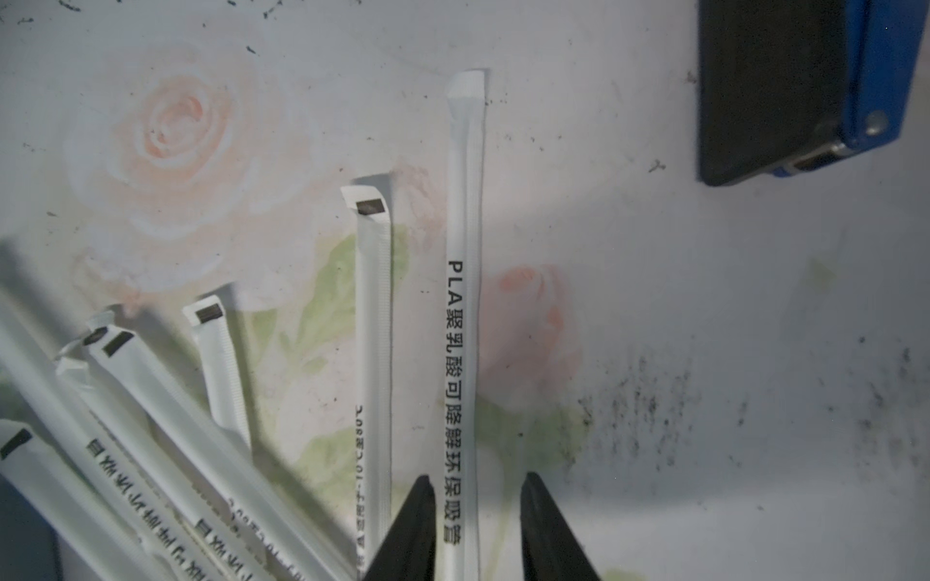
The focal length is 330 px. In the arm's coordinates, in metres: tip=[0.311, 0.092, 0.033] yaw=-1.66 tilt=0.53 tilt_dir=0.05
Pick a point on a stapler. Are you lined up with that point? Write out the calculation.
Stapler: at (805, 65)
Going straight down, the gripper lands at: (476, 454)
Error right in the image ≈ 0.091 m
Error up in the image ≈ 0.112 m
Image right, in the arm's axes = (cos(yaw), sin(yaw)) = (cos(-1.66), sin(-1.66)) = (-0.089, -0.996)
Image up, in the arm's axes = (-sin(yaw), cos(yaw)) = (0.996, -0.089)
Move = error right × image right + error up × image up = 0.091 × (-0.089, -0.996) + 0.112 × (0.996, -0.089) = (0.103, -0.101) m
Target = tip + move = (0.311, 0.092) + (0.103, -0.101) = (0.414, -0.009) m
Distance to move = √(0.103² + (-0.101)²) = 0.144 m
Lined up (within 0.02 m)? 0.144 ≥ 0.02, so no
